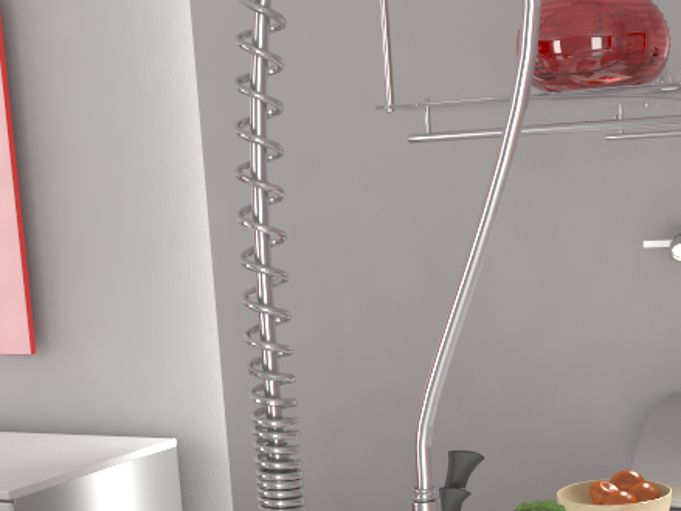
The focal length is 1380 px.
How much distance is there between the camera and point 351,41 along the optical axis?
316 cm

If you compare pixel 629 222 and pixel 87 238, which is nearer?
pixel 629 222

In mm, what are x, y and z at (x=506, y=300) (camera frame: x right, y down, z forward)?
(365, 98, 3013)

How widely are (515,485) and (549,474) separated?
0.09 m

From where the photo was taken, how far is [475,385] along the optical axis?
3.07 meters

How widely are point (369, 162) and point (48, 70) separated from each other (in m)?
1.16

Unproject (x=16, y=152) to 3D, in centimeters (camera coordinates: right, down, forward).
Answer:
(-89, -28, 398)

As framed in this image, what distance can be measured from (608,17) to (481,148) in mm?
1221

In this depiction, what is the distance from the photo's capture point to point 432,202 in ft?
10.1

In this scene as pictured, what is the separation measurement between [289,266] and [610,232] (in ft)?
2.66

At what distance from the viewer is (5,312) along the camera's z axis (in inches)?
156

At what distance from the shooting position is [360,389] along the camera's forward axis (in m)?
3.22

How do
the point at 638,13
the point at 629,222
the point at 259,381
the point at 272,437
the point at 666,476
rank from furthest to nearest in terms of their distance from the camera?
1. the point at 259,381
2. the point at 629,222
3. the point at 666,476
4. the point at 638,13
5. the point at 272,437

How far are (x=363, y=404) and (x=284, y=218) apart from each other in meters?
0.48

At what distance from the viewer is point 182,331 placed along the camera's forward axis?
3.74 meters

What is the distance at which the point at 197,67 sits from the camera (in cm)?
338

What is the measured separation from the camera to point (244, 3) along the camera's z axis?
3.12 feet

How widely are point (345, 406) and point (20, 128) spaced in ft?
4.38

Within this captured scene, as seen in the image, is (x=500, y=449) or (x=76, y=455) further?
(x=76, y=455)

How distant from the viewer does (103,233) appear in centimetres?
385

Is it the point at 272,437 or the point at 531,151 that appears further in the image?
the point at 531,151

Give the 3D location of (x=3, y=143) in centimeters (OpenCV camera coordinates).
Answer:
(-91, -30, 392)

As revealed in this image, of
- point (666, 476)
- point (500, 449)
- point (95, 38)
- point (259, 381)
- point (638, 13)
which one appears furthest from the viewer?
point (95, 38)
